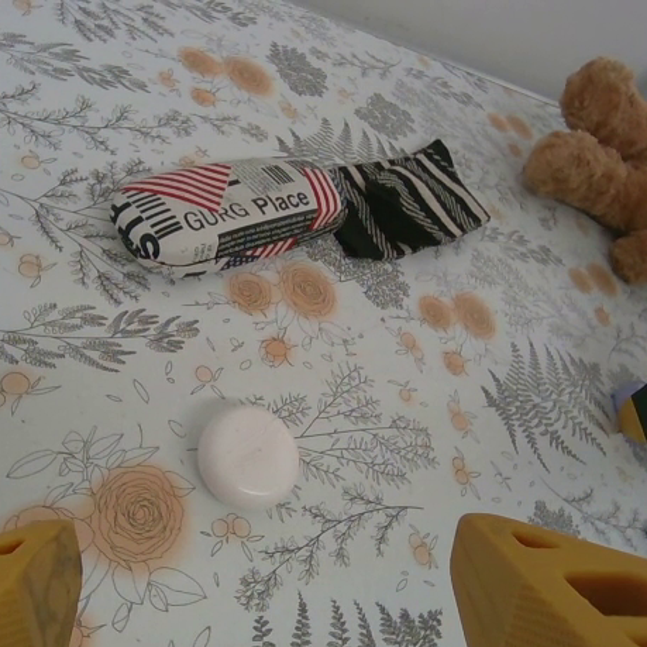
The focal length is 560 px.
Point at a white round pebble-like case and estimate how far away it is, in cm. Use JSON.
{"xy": [248, 454], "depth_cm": 25.3}
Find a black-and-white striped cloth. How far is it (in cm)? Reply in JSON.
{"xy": [409, 205], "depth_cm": 42.1}
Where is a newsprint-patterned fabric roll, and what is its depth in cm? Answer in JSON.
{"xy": [226, 212], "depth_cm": 30.0}
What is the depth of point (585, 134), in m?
0.511
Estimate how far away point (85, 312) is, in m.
0.273
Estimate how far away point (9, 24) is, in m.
0.341
